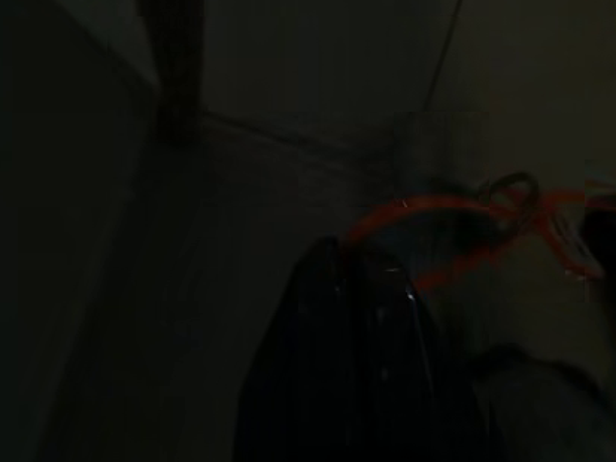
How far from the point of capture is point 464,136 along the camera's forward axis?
0.647m

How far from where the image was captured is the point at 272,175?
2.135 feet

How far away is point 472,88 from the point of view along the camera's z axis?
64.8 centimetres

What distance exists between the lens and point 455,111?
64.8 cm

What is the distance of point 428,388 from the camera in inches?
2.90

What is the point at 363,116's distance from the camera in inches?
25.51

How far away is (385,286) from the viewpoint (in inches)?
3.38

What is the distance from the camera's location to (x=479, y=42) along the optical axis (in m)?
0.648

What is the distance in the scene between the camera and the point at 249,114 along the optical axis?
2.130 ft

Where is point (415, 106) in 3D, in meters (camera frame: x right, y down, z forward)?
(0.118, -0.137, 0.648)
